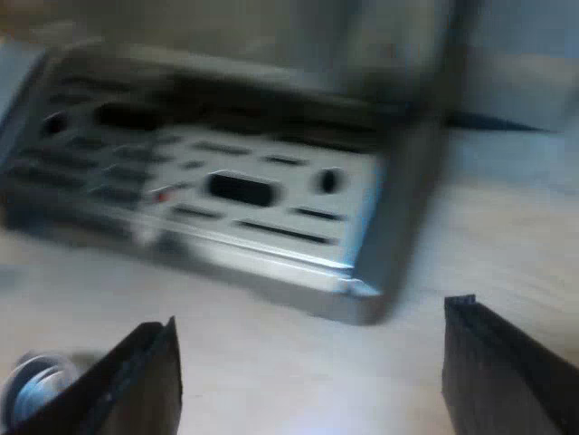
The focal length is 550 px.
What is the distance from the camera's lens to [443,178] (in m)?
0.40

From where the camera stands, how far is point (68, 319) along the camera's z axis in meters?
0.42

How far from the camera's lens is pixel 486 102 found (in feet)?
1.26

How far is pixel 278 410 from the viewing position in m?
0.37

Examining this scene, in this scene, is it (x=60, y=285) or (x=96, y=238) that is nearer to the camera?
(x=96, y=238)

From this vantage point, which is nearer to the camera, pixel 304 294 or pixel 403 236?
pixel 304 294

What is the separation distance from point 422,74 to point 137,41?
0.20 meters

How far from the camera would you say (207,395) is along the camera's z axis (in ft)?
1.25

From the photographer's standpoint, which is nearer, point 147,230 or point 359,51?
point 359,51

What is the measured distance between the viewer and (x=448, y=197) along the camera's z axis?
39.7 cm

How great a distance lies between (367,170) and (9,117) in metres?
0.29

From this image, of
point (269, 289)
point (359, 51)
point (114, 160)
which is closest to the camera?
point (359, 51)

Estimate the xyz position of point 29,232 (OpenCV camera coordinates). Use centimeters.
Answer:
(-20.2, 0.4, 41.9)

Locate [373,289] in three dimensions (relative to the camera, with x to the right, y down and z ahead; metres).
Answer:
(0.046, 0.038, 0.335)

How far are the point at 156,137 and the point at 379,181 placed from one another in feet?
0.55

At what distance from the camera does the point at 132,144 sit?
403 mm

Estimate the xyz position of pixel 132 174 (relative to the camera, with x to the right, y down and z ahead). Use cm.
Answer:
(-11.7, -3.8, 39.3)

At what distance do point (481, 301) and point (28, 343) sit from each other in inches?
13.11

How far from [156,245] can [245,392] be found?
11.7cm

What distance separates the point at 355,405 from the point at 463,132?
0.21 meters

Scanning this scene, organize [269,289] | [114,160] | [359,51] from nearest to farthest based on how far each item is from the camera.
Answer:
[359,51], [269,289], [114,160]

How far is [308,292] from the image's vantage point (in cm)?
34.3

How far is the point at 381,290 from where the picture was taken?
13.34 inches
